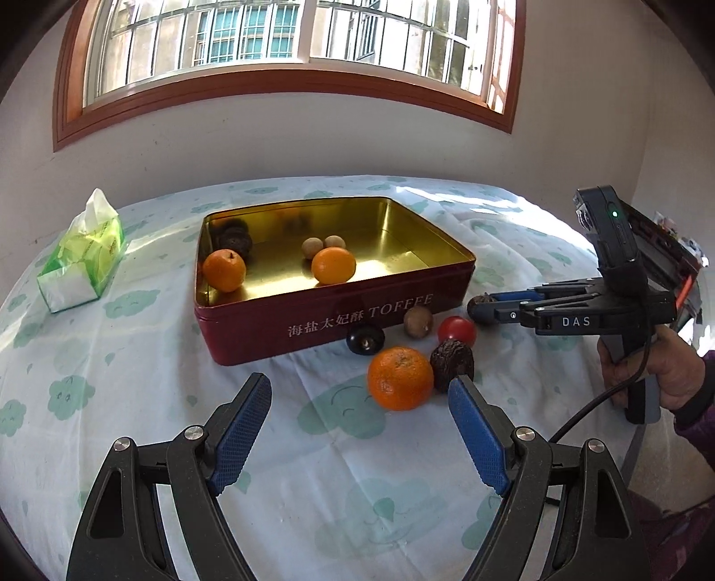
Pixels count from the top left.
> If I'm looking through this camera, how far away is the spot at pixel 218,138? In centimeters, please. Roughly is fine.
54 cm
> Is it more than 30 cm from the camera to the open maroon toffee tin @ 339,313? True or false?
false
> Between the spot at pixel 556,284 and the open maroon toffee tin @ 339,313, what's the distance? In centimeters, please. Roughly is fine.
21 cm
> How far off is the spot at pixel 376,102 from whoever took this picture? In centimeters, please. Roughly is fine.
62 cm
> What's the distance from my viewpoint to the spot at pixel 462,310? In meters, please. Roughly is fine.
0.25 m
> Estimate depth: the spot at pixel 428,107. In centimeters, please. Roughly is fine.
66 cm
